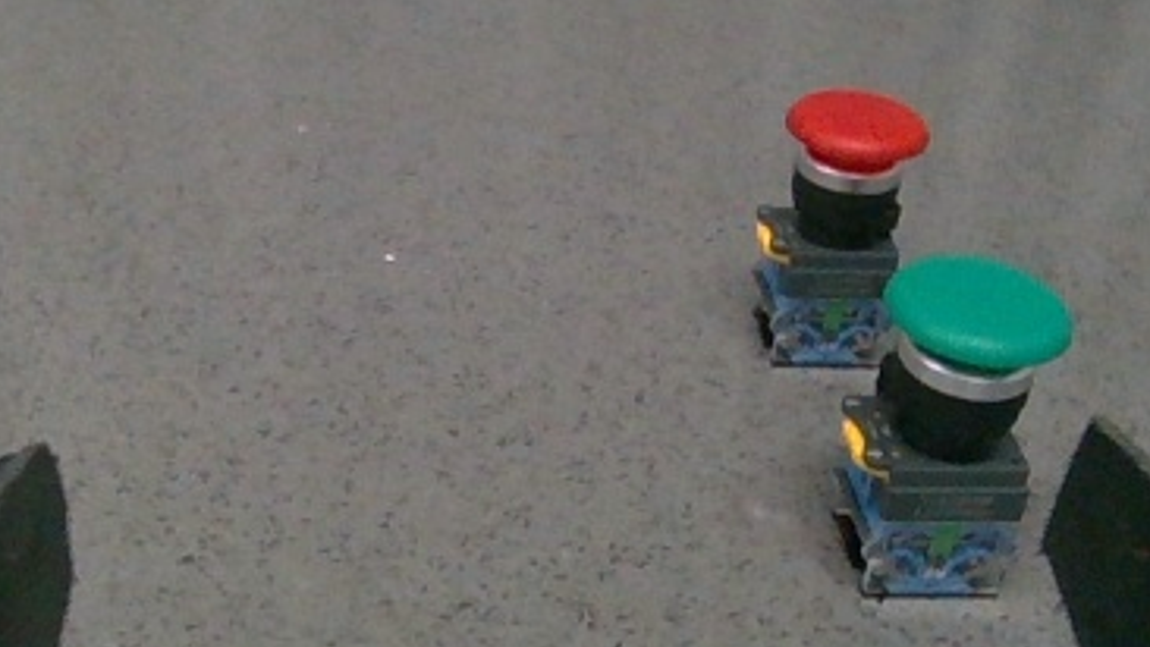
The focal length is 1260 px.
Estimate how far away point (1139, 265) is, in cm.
42.1
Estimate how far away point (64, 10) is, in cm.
62.7
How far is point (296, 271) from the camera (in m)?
0.412
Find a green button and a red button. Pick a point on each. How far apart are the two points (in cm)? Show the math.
Green button: pixel (975, 312), depth ~ 26.1 cm
Red button: pixel (849, 130), depth ~ 33.6 cm
Difference in the image plane ~ 4.3 cm
Depth difference = 33.6 - 26.1 = 7.5 cm
Total distance = sqrt(difference in the image plane**2 + depth difference**2) = sqrt(4.3**2 + 7.5**2) = 8.6 cm
